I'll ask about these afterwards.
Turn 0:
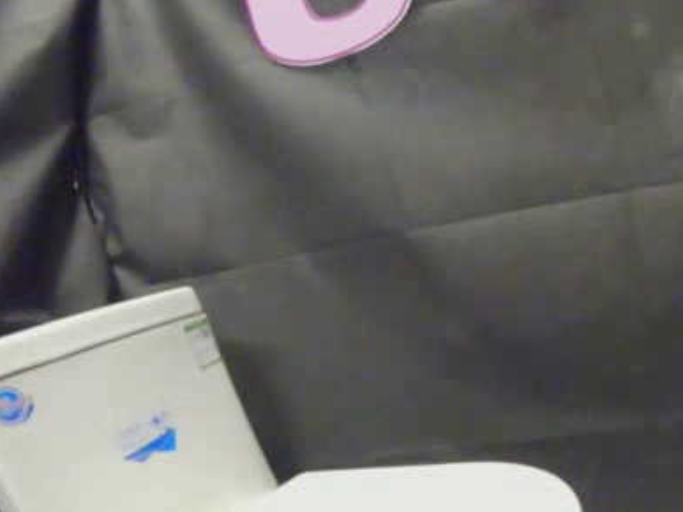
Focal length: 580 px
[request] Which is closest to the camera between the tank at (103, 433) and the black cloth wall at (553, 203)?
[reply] tank
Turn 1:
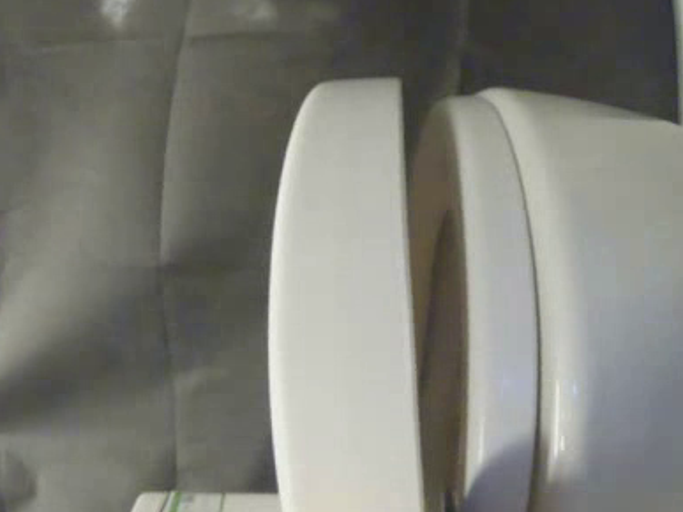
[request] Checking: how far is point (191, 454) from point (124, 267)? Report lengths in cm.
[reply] 30.8
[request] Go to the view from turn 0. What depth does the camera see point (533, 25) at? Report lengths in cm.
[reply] 71.2
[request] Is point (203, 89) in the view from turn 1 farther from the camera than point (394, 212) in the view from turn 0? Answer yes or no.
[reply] No
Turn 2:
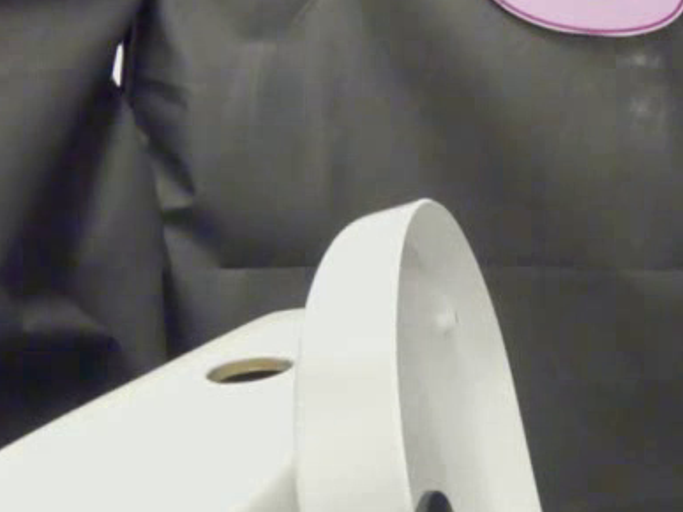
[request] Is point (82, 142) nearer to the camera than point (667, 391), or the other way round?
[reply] point (82, 142)
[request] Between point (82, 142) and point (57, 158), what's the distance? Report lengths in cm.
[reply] 4.8
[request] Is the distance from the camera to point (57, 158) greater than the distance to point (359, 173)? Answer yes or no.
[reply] No
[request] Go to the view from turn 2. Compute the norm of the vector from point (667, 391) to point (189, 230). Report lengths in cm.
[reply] 59.9
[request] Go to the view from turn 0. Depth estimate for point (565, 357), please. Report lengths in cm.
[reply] 72.6
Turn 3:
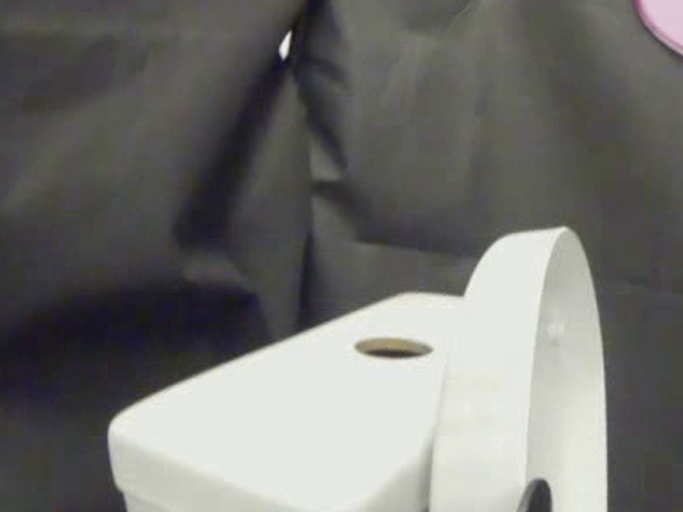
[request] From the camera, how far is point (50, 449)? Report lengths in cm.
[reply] 31.2
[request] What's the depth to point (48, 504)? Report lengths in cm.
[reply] 29.6
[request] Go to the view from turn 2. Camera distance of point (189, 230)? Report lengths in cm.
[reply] 59.3
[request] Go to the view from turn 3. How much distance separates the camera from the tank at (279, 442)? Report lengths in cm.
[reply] 20.5
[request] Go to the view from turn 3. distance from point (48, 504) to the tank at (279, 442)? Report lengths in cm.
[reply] 20.8
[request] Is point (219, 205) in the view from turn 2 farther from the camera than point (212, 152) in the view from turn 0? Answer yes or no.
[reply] No
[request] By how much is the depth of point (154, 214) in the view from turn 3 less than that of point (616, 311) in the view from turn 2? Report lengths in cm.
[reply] 20.7
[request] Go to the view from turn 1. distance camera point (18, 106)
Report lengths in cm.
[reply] 68.5
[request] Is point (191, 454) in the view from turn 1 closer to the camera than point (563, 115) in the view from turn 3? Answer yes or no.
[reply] No
